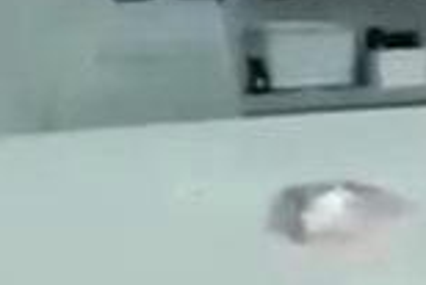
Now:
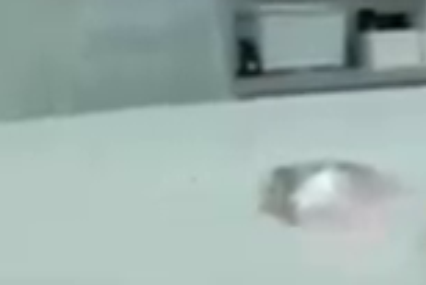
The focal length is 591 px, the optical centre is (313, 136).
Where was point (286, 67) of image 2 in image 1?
[294, 85]
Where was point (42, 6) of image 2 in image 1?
[52, 21]
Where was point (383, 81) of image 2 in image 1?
[391, 100]
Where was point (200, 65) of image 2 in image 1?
[209, 81]
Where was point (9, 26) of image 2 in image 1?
[19, 39]
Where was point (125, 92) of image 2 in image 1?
[134, 107]
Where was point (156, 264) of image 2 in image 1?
[164, 276]
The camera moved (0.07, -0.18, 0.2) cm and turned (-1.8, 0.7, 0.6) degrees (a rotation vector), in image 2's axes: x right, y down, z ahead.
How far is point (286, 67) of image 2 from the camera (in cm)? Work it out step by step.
Same point in image 1: (294, 85)
Lens distortion: small
With the camera's turn undone = (294, 85) rotated by (1.8, -0.7, -0.6) degrees = (286, 66)
Shift in y = 66 − 67 = -1 px, too small to triangulate
Depth ≈ 240.4 cm
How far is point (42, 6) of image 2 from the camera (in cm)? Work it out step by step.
Same point in image 1: (52, 21)
Lens distortion: too large to triangulate
Depth ≈ 241.0 cm
